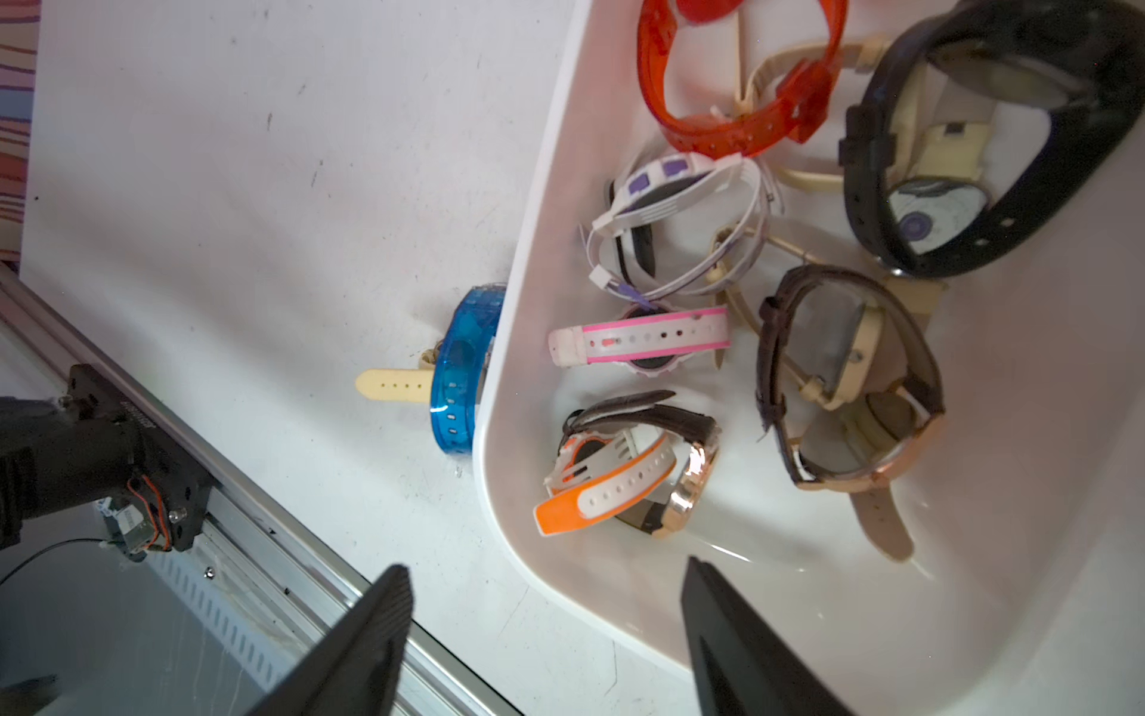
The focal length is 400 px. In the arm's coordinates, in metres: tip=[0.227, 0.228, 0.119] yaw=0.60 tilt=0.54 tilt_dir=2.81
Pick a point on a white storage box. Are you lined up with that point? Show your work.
White storage box: at (916, 635)
Where the gripper would land: (606, 503)
Gap right in the image ≈ 0.097 m
Gap up in the image ≈ -0.032 m
Image right, in the arm's axes = (cos(yaw), sin(yaw)) = (cos(0.60), sin(0.60)) = (0.825, 0.565)
Image up, in the arm's axes = (-sin(yaw), cos(yaw)) = (-0.565, 0.825)
Move = gap right × image right + gap up × image up = 0.097 × (0.825, 0.565) + (-0.032) × (-0.565, 0.825) = (0.098, 0.028) m
Target = tip + move = (0.227, 0.228) + (0.098, 0.028) = (0.325, 0.256) m
Length of the move = √(0.098² + 0.028²) = 0.102 m
Lined up (within 0.02 m)? 0.102 ≥ 0.02, so no
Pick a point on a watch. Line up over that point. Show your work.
Watch: at (860, 443)
Where the gripper would land: (606, 503)
Gap right in the image ≈ 0.085 m
Gap up in the image ≈ 0.020 m
Image right, in the arm's axes = (cos(yaw), sin(yaw)) = (cos(0.60), sin(0.60)) = (0.825, 0.565)
Image up, in the arm's axes = (-sin(yaw), cos(yaw)) = (-0.565, 0.825)
Move = gap right × image right + gap up × image up = 0.085 × (0.825, 0.565) + 0.020 × (-0.565, 0.825) = (0.059, 0.065) m
Target = tip + move = (0.227, 0.228) + (0.059, 0.065) = (0.286, 0.293) m
Length of the move = √(0.059² + 0.065²) = 0.088 m
Lined up to begin with (within 0.02 m)? 0.088 ≥ 0.02, so no
